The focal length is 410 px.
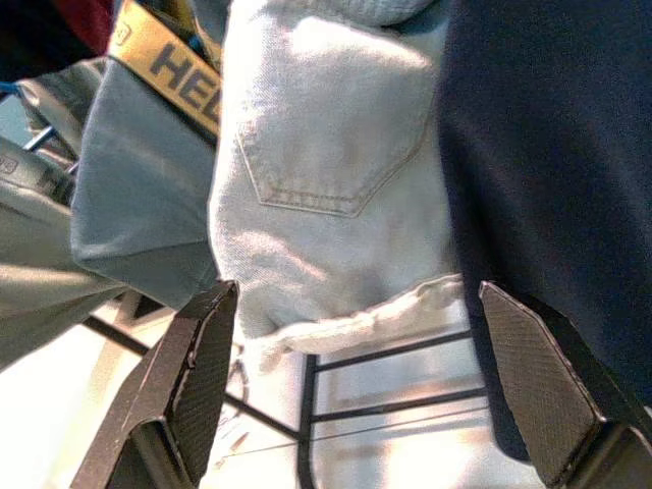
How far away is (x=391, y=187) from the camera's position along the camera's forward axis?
225mm

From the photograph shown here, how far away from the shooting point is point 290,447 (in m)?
0.949

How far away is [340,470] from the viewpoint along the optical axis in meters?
0.855

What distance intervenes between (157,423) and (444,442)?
2.727 ft

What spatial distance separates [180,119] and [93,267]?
0.119 metres

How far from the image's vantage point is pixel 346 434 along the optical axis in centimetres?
89.0

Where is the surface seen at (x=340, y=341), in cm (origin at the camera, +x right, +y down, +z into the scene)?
(0.8, 5.6, 22.6)

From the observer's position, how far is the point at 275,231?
0.664ft

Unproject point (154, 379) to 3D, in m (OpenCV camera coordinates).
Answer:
(-0.030, 0.025, 0.072)

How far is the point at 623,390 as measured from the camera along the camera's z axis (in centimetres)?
7.0

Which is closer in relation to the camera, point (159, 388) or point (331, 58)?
point (159, 388)

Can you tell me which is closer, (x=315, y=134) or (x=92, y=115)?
(x=315, y=134)

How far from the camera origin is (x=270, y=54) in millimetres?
171

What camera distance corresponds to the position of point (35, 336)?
0.363m

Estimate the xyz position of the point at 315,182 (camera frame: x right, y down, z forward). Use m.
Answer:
(-0.005, -0.028, 0.203)

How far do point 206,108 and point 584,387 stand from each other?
29.2 centimetres

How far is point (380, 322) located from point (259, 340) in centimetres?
7.0

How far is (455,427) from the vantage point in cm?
77.9

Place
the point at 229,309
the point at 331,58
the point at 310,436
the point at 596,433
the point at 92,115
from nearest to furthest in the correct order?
the point at 596,433 < the point at 229,309 < the point at 331,58 < the point at 92,115 < the point at 310,436

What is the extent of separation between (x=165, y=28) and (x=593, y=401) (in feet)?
1.002

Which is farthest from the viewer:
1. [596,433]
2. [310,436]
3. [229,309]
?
[310,436]

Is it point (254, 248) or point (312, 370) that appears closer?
point (254, 248)

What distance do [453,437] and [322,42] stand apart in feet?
2.578
